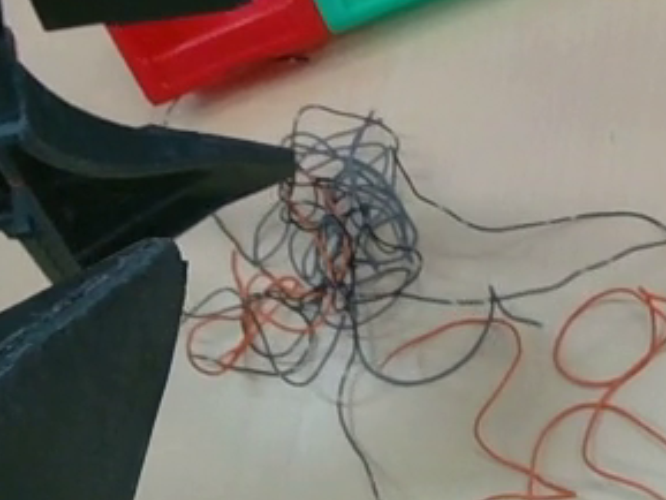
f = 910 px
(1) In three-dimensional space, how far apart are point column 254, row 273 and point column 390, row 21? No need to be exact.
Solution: About 17cm, straight-line.
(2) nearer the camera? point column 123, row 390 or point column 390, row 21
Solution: point column 123, row 390
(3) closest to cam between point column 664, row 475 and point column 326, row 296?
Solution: Point column 664, row 475 is closer.
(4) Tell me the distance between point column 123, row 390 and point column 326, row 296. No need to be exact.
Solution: About 36cm, straight-line.
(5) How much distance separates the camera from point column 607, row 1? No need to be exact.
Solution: 48cm from the camera.
